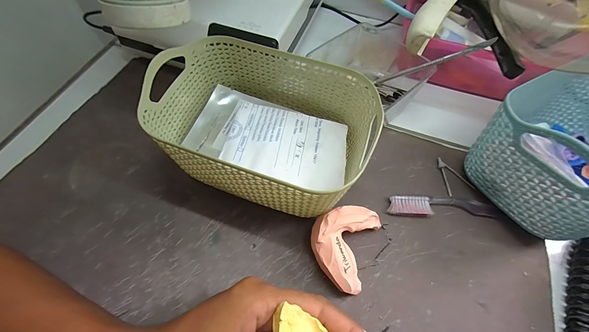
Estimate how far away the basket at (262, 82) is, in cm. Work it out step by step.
Endpoints: (140, 92), (372, 156)
Real size ≈ 21.3 cm
Apparent size = sqrt((372 - 140)^2 + (156 - 92)^2) = 241 px
Focal length ≈ 260 px
Depth = focal length * real size / apparent size = 260 * 21.3 / 241 = 23.0 cm
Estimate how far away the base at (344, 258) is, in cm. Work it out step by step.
Endpoints: (348, 205), (349, 294)
Real size ≈ 7.3 cm
Apparent size = sqrt((349 - 348)^2 + (294 - 205)^2) = 89 px
Depth = focal length * real size / apparent size = 260 * 7.3 / 89 = 21.3 cm
